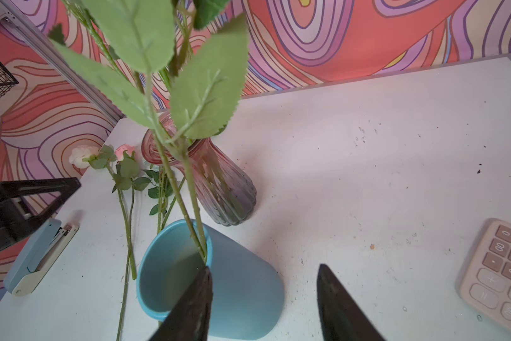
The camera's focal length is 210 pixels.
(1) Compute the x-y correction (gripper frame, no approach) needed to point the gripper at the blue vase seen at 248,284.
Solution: The alignment correction needed for the blue vase seen at 248,284 in gripper coordinates is 15 mm to the left and 120 mm down.
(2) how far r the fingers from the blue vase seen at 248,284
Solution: The distance from the fingertips to the blue vase seen at 248,284 is 144 mm.
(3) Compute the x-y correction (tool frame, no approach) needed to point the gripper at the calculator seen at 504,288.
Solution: The gripper is lined up with the calculator seen at 504,288 once it moves 288 mm to the right and 156 mm down.
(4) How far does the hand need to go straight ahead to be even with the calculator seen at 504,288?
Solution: The forward distance from the fingertips along the gripper's pointing direction to the calculator seen at 504,288 is 100 mm.
